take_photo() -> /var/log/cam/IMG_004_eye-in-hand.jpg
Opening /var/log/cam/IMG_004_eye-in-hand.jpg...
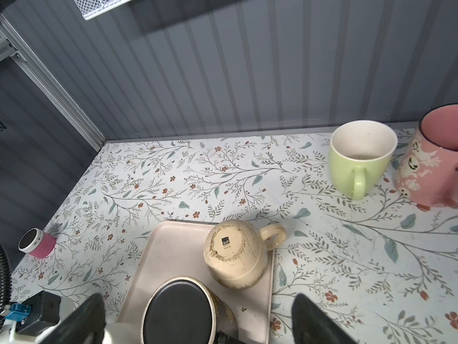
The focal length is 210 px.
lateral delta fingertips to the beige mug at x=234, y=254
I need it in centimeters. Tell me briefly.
Close to 4.6cm right.
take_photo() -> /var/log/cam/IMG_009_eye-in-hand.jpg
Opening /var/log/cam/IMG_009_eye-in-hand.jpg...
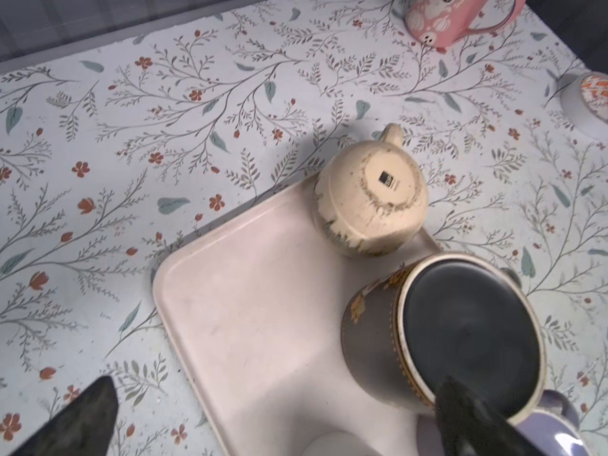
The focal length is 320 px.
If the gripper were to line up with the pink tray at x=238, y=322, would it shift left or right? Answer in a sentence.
Pretty sure it's left.
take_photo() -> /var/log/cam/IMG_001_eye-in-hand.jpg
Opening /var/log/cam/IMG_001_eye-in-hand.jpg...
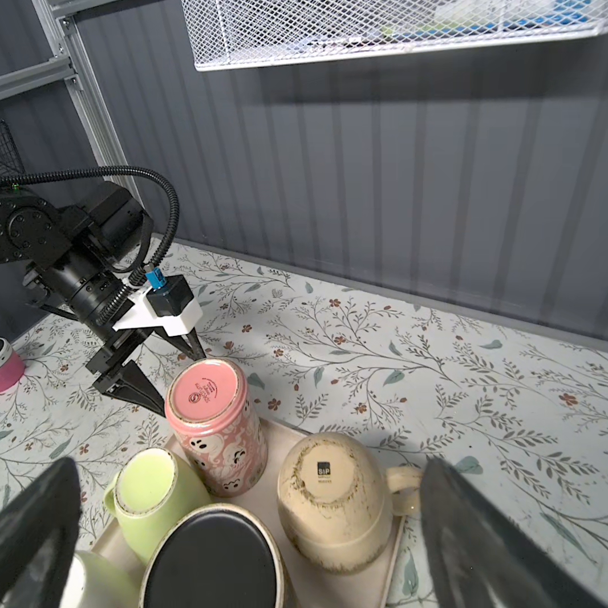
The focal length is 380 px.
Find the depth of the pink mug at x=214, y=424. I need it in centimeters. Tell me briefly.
Looks like 35.0cm.
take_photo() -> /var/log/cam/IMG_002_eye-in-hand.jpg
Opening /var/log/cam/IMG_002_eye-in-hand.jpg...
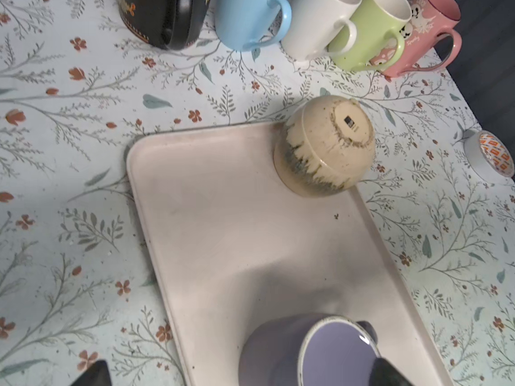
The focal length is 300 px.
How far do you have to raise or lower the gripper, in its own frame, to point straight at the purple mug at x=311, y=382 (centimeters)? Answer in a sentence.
Shift 8.5cm down to line up.
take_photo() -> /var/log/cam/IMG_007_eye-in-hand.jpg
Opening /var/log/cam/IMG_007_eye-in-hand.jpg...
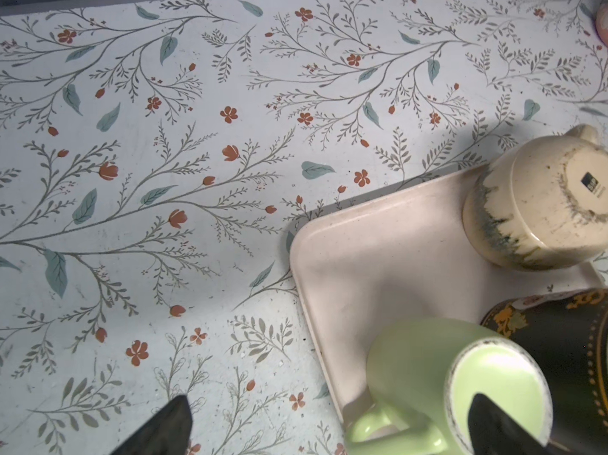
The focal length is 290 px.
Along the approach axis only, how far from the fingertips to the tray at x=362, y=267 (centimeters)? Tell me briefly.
Approximately 15.9cm.
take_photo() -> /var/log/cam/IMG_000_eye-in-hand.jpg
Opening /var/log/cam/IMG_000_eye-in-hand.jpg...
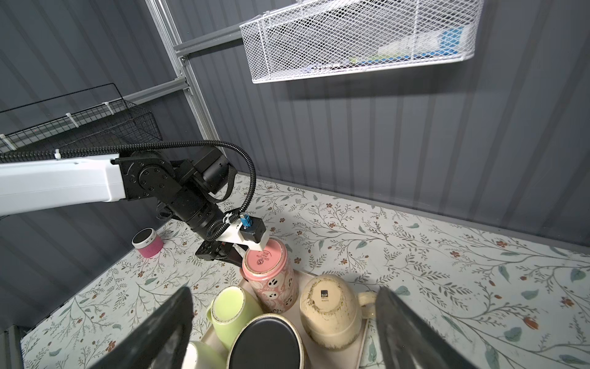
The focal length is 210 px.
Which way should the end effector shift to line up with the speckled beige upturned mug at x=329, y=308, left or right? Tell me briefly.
Easy: right.
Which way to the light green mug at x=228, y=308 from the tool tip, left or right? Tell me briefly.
left
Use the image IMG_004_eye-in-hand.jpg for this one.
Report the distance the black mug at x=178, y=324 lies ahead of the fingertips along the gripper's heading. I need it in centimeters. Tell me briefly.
Something like 9.4cm.
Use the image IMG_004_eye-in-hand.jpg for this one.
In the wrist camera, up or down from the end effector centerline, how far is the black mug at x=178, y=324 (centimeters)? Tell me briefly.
16.3cm down in the tool frame.
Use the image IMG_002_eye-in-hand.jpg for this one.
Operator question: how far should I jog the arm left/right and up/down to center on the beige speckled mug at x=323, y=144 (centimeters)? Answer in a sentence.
Shift it 8.3cm right and 0.3cm up.
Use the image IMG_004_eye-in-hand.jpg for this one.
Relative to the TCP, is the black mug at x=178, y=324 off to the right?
no
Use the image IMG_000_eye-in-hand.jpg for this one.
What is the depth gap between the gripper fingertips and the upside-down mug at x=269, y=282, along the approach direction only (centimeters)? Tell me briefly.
18.4cm ahead.
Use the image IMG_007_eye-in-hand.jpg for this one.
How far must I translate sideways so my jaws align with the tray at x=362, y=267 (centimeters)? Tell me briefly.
3.1cm right.
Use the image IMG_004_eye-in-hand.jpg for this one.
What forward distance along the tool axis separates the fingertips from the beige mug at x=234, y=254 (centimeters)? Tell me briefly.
Looks like 16.5cm.
